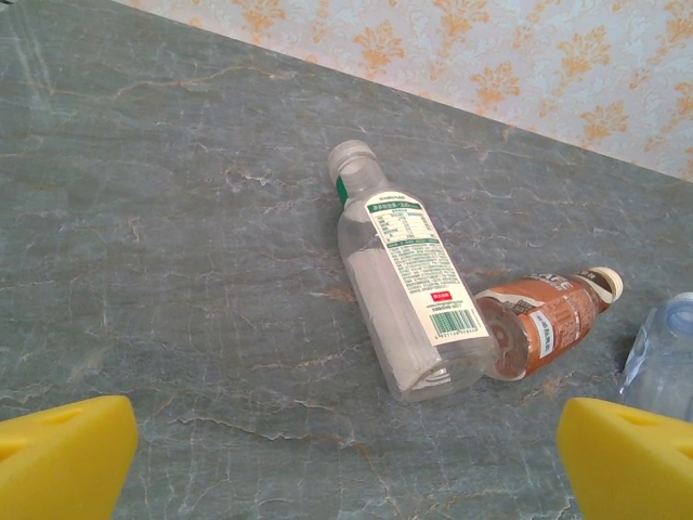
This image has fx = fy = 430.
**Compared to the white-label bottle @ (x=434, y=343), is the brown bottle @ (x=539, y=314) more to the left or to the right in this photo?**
right

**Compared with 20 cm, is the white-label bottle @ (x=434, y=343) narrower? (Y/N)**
Y

